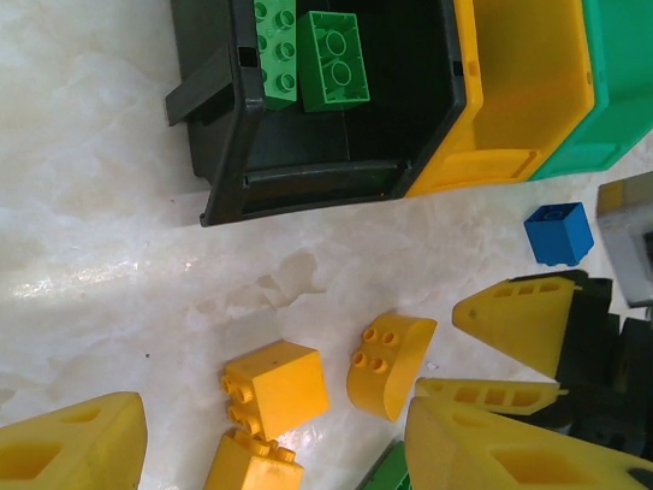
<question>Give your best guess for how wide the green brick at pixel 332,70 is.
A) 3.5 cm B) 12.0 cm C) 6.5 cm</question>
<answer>A)</answer>
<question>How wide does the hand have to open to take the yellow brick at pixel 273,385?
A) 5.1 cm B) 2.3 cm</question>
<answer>A)</answer>
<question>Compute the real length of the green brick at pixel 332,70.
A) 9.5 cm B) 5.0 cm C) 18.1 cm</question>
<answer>B)</answer>
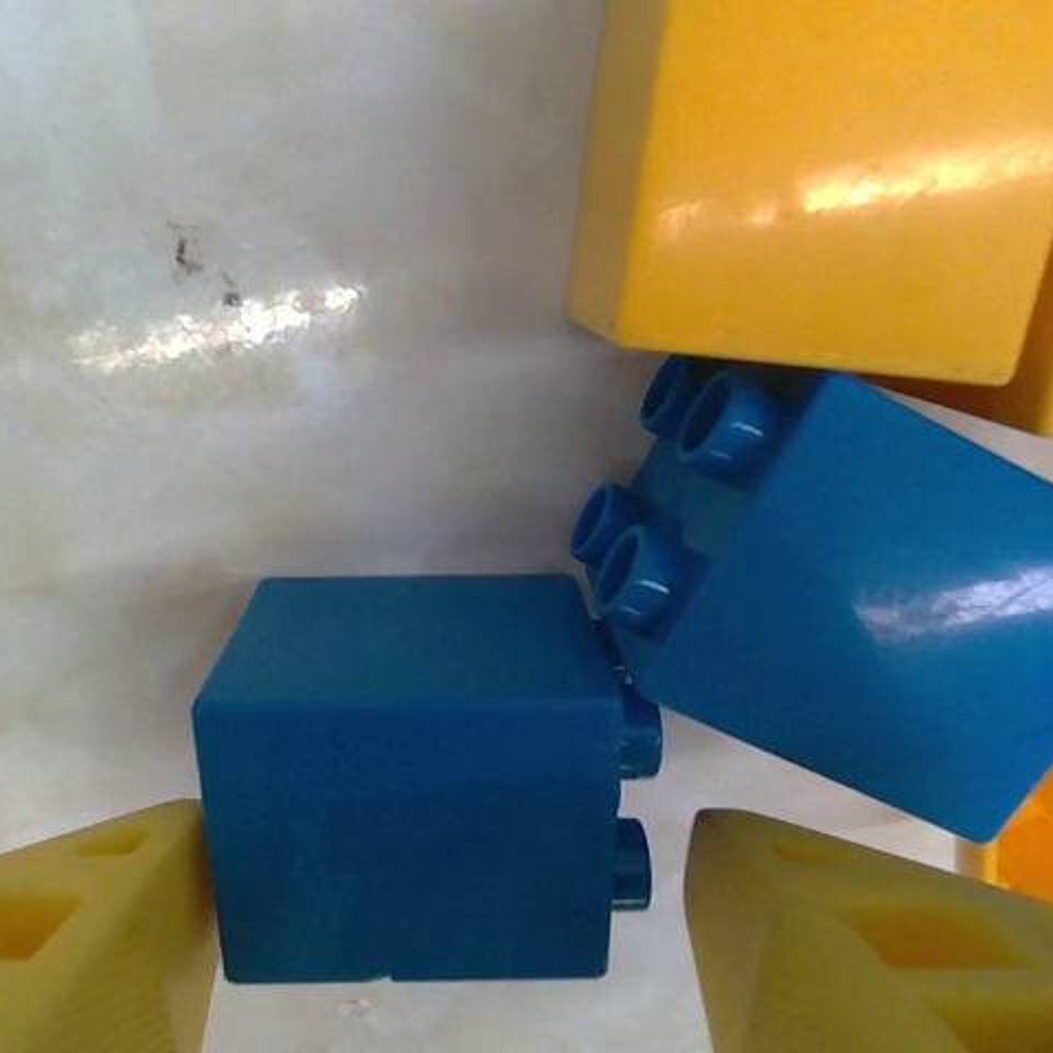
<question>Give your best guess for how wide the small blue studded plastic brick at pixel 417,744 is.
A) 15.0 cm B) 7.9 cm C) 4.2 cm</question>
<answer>C)</answer>
